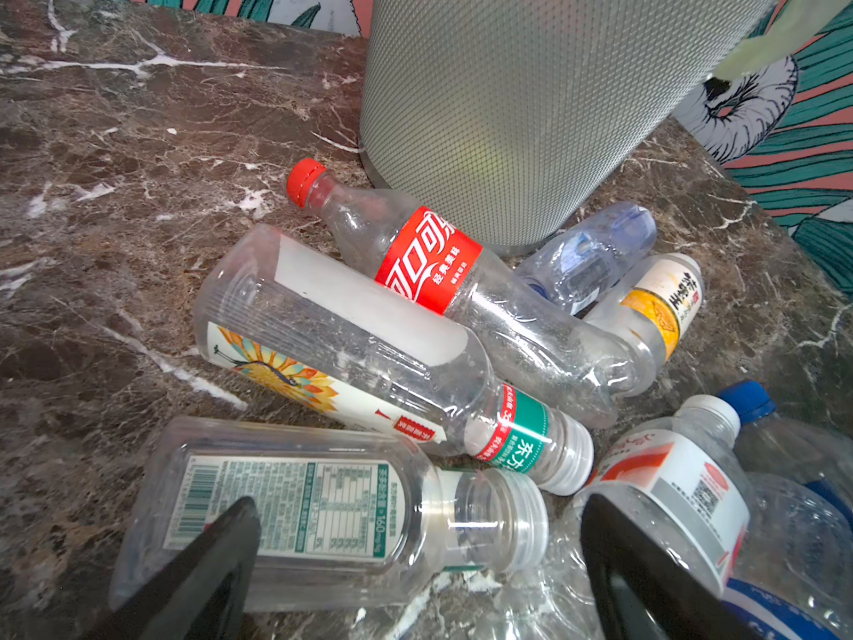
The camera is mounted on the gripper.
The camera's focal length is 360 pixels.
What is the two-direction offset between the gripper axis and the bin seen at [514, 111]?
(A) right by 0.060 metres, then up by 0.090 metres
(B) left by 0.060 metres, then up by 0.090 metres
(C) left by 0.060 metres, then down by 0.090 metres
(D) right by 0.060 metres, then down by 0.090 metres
(A)
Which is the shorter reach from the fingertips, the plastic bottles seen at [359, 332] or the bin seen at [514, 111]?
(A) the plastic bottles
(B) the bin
(A)
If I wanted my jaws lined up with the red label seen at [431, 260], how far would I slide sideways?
Right by 0.010 metres.
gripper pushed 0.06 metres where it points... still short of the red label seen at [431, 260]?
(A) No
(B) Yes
(B)
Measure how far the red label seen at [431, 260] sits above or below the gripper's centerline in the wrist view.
Up by 0.018 metres.
